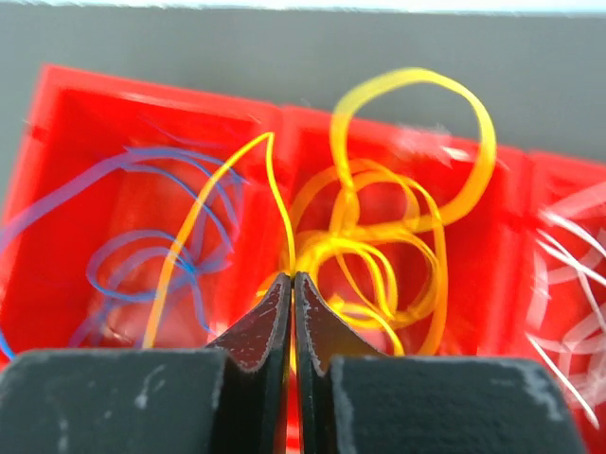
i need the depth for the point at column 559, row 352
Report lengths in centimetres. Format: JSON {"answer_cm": 23.7}
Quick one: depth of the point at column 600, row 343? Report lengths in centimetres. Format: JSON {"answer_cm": 23.6}
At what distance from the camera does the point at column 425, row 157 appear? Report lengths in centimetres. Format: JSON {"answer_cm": 17.6}
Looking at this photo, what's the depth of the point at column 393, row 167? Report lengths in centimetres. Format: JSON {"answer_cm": 19.4}
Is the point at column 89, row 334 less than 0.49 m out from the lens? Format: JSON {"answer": true}
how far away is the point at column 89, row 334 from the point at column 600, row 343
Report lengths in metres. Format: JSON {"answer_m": 0.330}
